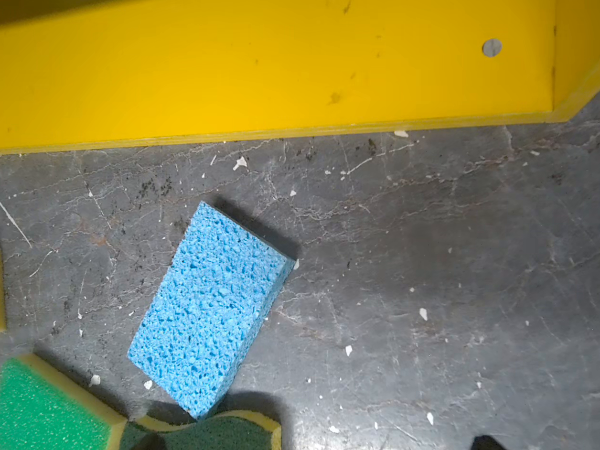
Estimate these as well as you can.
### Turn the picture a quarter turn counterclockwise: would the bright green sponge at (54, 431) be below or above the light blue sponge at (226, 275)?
below

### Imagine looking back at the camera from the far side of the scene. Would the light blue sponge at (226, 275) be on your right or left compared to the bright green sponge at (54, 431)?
left

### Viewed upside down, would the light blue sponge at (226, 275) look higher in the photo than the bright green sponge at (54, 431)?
no

